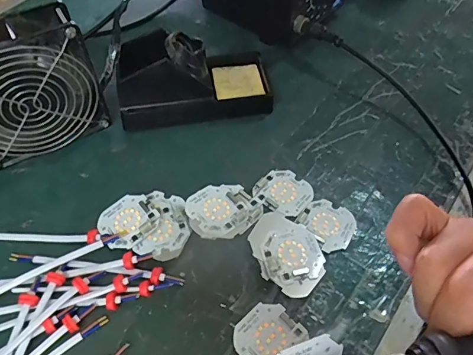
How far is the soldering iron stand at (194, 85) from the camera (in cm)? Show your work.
Edges: (115, 84), (262, 65)
Actual span ≈ 14.6 cm
Span in the image = sqrt((262 - 115)^2 + (84 - 65)^2) = 148 px
Focal length ≈ 420 px
Distance from the camera = focal length * actual span / span in the image = 420 * 14.6 / 148 = 41.4 cm
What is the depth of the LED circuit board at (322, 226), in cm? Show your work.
Edges: (310, 202), (349, 244)
Actual span ≈ 4.9 cm
Span in the image = sqrt((349 - 310)^2 + (244 - 202)^2) = 57 px
Distance from the camera = focal length * actual span / span in the image = 420 * 4.9 / 57 = 36.1 cm
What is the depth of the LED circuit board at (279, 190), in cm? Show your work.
Edges: (261, 177), (305, 207)
Actual span ≈ 4.8 cm
Span in the image = sqrt((305 - 261)^2 + (207 - 177)^2) = 53 px
Distance from the camera = focal length * actual span / span in the image = 420 * 4.8 / 53 = 38.0 cm
